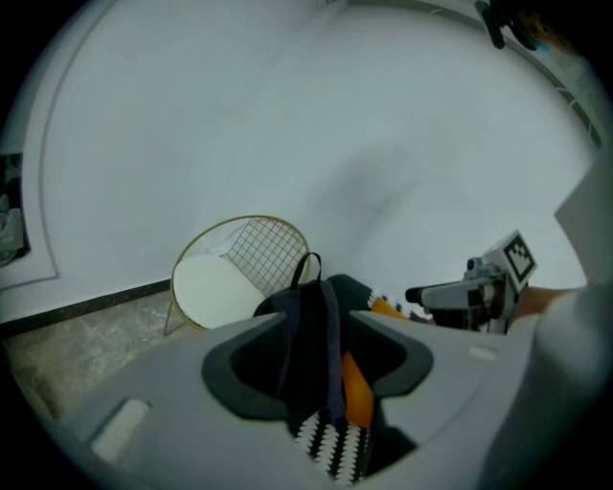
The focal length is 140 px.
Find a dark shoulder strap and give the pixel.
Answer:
[334, 343]

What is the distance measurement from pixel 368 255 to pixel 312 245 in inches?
9.85

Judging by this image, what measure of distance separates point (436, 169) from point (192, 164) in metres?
1.296

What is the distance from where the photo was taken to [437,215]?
18.86 inches

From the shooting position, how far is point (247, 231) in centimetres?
77.2

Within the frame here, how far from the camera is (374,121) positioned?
51.5 centimetres

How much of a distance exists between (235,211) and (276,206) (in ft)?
0.929

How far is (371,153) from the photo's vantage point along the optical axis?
0.546 meters

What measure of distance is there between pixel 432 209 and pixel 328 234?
463 millimetres

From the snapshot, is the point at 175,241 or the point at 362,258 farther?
the point at 175,241

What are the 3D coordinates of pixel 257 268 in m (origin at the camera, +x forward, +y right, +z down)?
(0.725, -0.280, 0.129)

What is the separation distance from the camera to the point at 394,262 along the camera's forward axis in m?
0.556

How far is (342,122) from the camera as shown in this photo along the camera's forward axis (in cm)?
56.2

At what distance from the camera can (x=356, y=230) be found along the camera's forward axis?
0.598m

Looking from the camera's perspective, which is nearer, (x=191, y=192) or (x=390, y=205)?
(x=390, y=205)

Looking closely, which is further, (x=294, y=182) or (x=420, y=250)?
(x=294, y=182)

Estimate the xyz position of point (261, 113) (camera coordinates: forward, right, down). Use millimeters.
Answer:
(672, -301, -793)

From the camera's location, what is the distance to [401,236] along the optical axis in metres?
0.539
